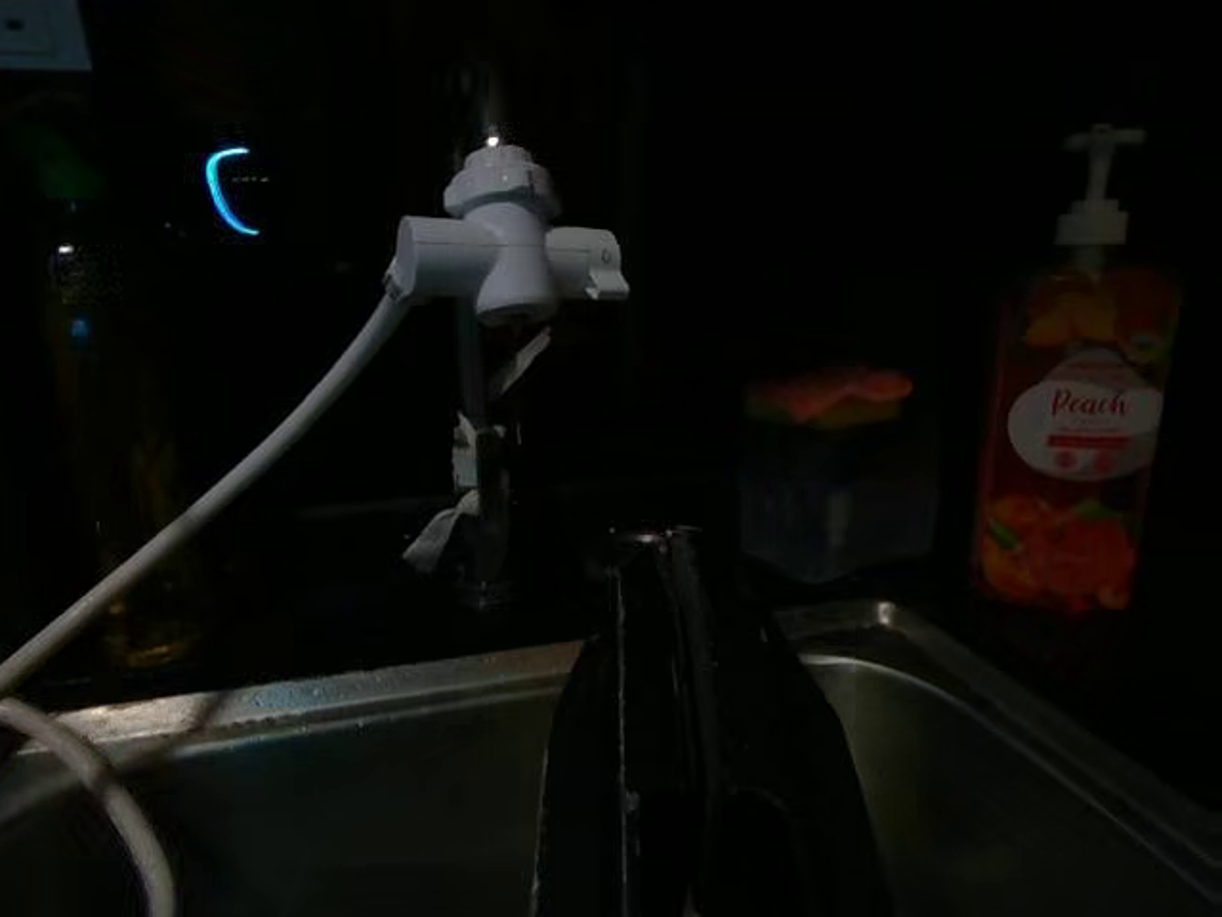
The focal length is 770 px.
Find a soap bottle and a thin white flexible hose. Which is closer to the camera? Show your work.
Soap bottle: at (1083, 339), depth ≈ 41.2 cm
Thin white flexible hose: at (83, 759), depth ≈ 36.3 cm
Comparison: 36.3 < 41.2
Closer to the camera: thin white flexible hose
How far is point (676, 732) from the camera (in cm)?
6.9
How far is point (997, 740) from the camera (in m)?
0.401
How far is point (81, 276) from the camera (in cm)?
36.5
